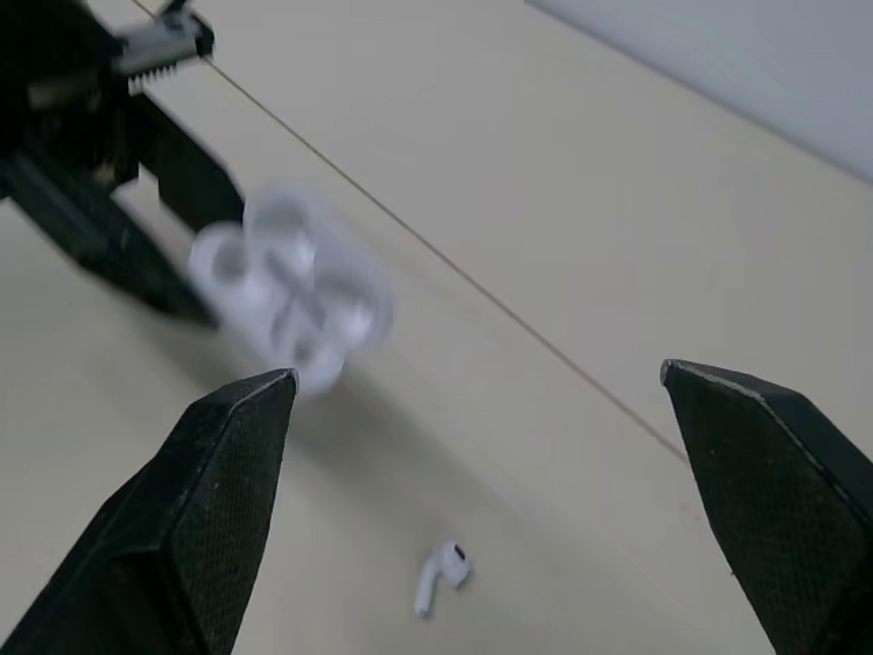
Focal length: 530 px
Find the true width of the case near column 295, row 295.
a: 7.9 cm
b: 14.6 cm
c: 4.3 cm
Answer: c: 4.3 cm
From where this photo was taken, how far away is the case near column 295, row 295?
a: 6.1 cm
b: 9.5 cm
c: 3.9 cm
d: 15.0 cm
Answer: d: 15.0 cm
